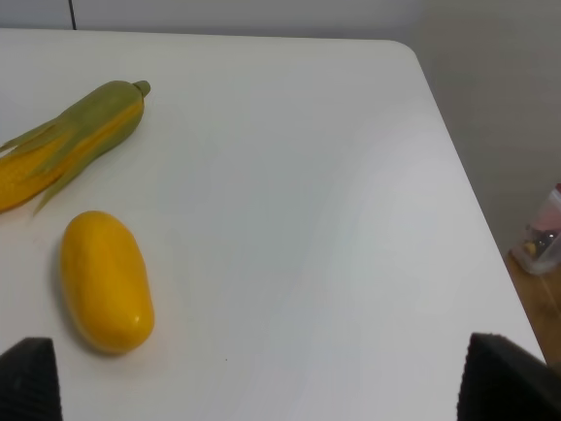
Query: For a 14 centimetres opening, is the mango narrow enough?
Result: yes
